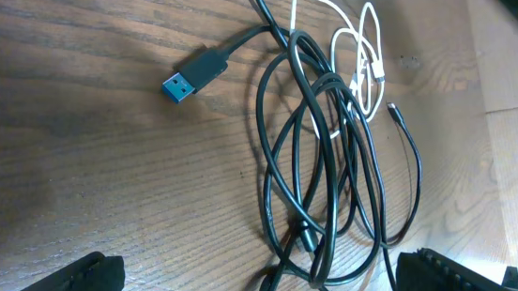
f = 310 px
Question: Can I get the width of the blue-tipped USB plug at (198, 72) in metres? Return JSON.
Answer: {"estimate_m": 0.015}

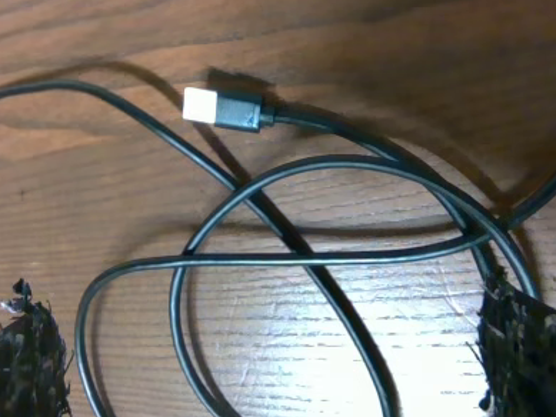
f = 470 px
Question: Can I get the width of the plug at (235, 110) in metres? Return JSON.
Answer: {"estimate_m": 0.013}

